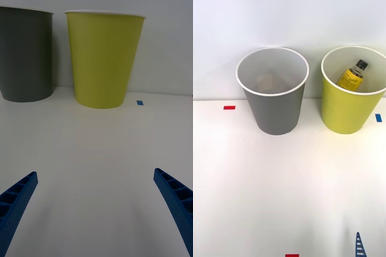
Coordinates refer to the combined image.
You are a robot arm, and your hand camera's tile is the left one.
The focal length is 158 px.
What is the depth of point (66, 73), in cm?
58.4
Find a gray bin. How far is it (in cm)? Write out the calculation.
Position in the image: (26, 56)
Edge pixels: (26, 9), (26, 102)
Size in the image = 102 - 9 = 93 px
Real size: about 22.8 cm
Distance from the camera = focal length * real size / size in the image = 158 * 22.8 / 93 = 38.7 cm
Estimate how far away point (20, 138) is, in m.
0.319
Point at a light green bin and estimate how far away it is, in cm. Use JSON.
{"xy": [102, 60], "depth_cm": 37.6}
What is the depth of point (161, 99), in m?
0.549
